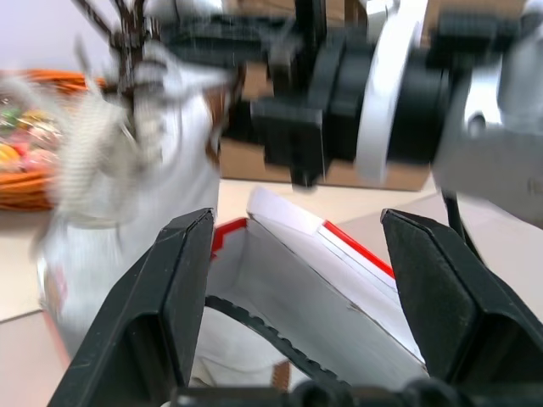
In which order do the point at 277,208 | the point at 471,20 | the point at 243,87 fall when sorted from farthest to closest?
the point at 277,208 → the point at 243,87 → the point at 471,20

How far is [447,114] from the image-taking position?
11.0 centimetres

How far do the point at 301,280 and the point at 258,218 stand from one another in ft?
0.20

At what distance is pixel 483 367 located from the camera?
6.4 cm

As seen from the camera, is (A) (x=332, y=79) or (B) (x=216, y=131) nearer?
(A) (x=332, y=79)

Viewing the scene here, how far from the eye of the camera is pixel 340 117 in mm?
116

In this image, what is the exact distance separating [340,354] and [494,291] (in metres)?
0.20

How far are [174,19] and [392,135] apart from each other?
96mm

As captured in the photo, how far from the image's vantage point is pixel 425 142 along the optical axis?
11.5cm

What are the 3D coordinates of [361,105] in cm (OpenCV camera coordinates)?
(3.1, -3.3, 11.3)

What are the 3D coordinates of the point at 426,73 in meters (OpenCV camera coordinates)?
(0.053, -0.044, 0.112)

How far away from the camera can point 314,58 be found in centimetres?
12.2

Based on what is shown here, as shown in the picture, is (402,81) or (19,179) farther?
(19,179)

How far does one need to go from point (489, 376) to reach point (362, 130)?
3.06 inches

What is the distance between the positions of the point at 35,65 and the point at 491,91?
1.889 feet

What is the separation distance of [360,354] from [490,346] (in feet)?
0.62

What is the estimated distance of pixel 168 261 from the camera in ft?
0.23

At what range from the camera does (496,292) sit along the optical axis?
0.06 metres

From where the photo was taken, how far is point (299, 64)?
11.8 centimetres

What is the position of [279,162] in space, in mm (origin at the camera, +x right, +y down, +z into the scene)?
(4, -16, 134)

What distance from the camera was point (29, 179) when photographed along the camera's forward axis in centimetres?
28.8

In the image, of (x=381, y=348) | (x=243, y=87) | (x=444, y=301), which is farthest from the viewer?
(x=381, y=348)

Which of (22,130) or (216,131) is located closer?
(216,131)
